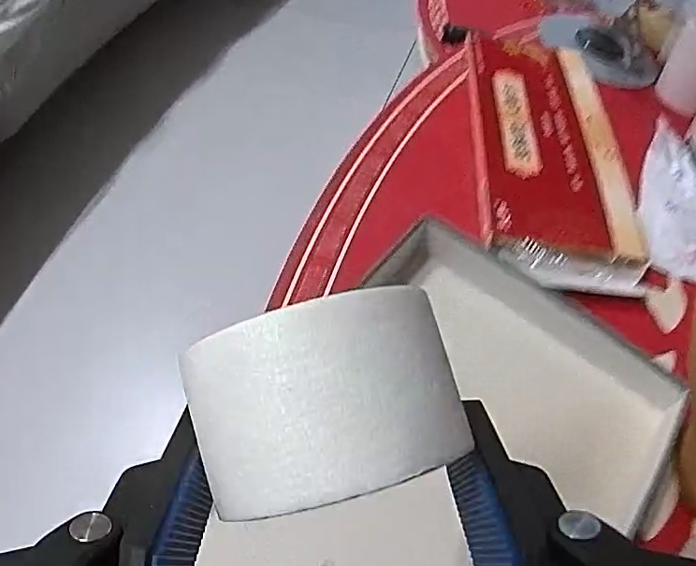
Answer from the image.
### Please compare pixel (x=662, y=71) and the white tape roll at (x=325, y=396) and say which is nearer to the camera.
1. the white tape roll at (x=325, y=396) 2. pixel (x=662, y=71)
1

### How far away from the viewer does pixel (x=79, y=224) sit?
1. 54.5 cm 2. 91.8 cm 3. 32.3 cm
2

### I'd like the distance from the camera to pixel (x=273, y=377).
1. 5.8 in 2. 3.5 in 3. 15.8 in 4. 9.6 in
2

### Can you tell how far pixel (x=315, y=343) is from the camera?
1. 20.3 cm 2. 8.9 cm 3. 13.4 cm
2

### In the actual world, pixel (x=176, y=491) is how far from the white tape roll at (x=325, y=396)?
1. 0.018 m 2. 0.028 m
2

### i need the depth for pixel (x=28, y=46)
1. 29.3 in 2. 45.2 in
1

